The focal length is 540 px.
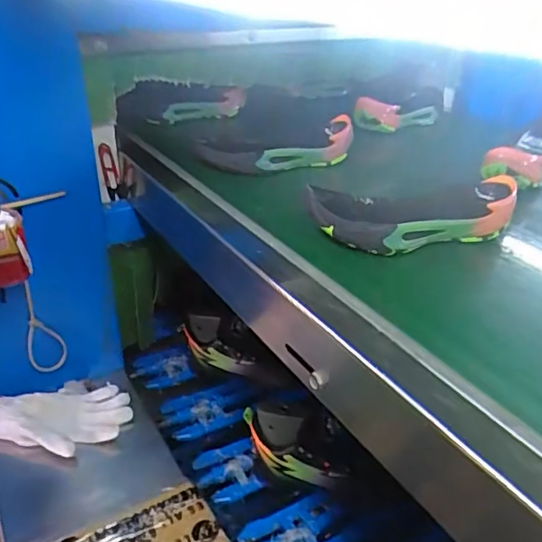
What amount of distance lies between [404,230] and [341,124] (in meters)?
0.320

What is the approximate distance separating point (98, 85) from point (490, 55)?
635mm

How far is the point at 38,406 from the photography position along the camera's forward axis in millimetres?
823

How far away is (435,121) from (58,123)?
2.192ft

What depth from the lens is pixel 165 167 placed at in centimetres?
78.0

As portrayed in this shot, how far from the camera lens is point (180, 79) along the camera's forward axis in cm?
84.2

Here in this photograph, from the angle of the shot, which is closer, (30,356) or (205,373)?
(30,356)

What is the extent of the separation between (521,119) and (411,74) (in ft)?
0.793

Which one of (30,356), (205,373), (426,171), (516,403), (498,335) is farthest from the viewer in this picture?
(426,171)

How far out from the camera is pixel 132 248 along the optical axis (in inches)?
34.95

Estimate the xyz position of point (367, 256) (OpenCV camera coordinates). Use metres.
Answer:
(0.101, -0.015, 0.561)

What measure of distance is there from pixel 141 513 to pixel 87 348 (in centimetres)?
30.2

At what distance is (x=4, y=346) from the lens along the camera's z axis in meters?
0.826

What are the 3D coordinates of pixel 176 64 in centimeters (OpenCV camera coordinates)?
(-14.4, -31.2, 81.4)

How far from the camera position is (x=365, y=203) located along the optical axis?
61.2cm

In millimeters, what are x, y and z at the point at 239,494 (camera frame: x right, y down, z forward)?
(-46, 324, 780)

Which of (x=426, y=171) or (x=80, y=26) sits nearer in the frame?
(x=80, y=26)

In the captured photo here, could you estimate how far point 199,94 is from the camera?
2.990ft

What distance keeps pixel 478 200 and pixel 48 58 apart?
0.578m

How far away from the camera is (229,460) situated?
0.817 metres

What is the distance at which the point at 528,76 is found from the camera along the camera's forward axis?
946 millimetres

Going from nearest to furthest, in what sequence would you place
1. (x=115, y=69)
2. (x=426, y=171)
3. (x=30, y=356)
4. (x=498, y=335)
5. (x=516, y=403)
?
(x=516, y=403), (x=498, y=335), (x=115, y=69), (x=30, y=356), (x=426, y=171)

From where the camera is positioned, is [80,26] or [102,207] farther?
[102,207]
